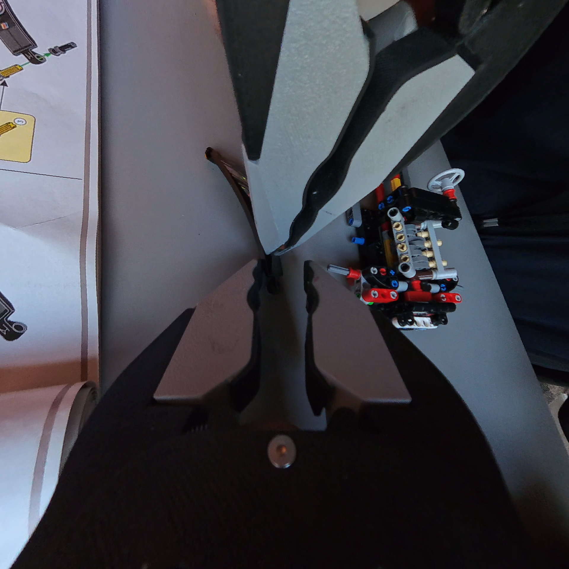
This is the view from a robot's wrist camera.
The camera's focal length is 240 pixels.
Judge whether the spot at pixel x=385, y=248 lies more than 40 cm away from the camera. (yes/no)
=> No
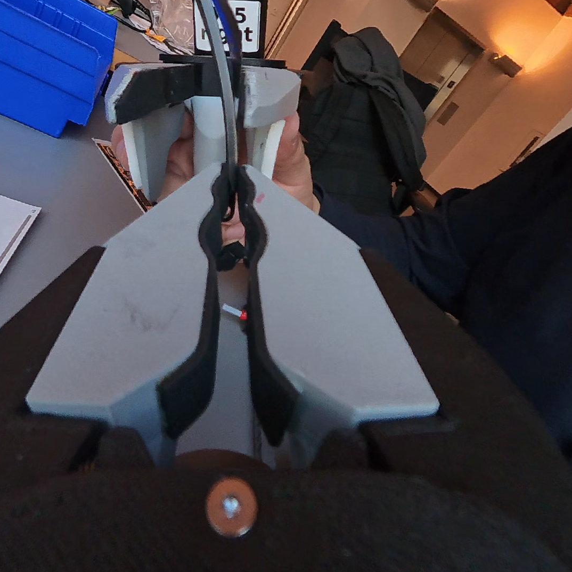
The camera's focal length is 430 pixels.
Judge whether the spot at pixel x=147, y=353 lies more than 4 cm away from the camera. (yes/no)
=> Yes
